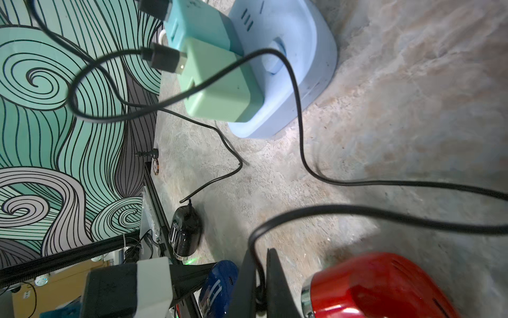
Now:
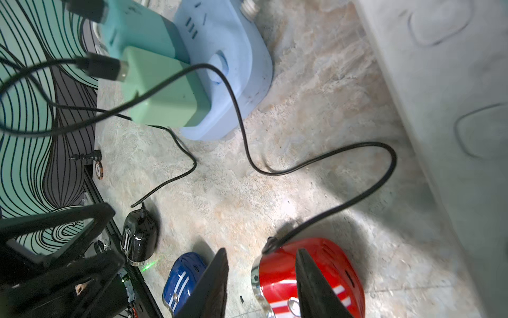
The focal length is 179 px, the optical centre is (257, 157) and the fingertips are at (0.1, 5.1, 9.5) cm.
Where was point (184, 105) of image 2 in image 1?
[237, 97]
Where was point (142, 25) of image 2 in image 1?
[201, 18]
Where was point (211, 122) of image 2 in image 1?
[263, 118]
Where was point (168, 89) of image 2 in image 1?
[222, 80]
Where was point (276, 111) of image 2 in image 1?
[339, 104]
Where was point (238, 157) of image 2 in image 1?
[288, 158]
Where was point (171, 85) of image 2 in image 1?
[226, 76]
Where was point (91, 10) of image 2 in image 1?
[158, 7]
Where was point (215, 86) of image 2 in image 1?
[269, 77]
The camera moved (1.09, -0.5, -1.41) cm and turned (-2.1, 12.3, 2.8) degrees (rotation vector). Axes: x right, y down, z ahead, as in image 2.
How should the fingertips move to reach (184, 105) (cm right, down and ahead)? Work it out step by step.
In image 1: (237, 97)
Lens distortion: small
Without the rotation = (237, 97) rotated by (2.1, -12.3, -2.8) degrees = (193, 88)
Disparity in y = 88 − 105 = -17 px
Pixels from centre = 88 − 157 = -69 px
Depth = (focal length × move down − pixels from centre × move ahead) ÷ disparity = (179 × (-0.5) − (-69) × (-1.41)) ÷ (-17) = (-89.5 − 97.29) ÷ (-17) = -186.79 ÷ (-17) = 11.0 cm
Right of the camera ≈ -4.5 cm
Down from the camera ≈ -3.0 cm
From the fingertips = (right, down, depth) − fingertips = (-4.5, -3.0, 11.0) − (0.1, 5.1, 9.5) = (-4.6, -8.1, 1.5) cm
Would closing now pinch that exact spot? no
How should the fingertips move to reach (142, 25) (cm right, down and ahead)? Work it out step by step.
In image 1: (201, 18)
Lens distortion: small
Without the rotation = (201, 18) rotated by (2.1, -12.3, -2.8) degrees = (144, -4)
Disparity in y = -4 − 25 = -29 px
Pixels from centre = -4 − 157 = -161 px
Depth = (focal length × move down − pixels from centre × move ahead) ÷ disparity = (179 × (-0.5) − (-161) × (-1.41)) ÷ (-29) = (-89.5 − 227.01) ÷ (-29) = -316.51 ÷ (-29) = 10.9 cm
Right of the camera ≈ -7.1 cm
Down from the camera ≈ -7.5 cm
From the fingertips = (right, down, depth) − fingertips = (-7.1, -7.5, 10.9) − (0.1, 5.1, 9.5) = (-7.2, -12.6, 1.4) cm
Would closing now pinch that exact spot? no
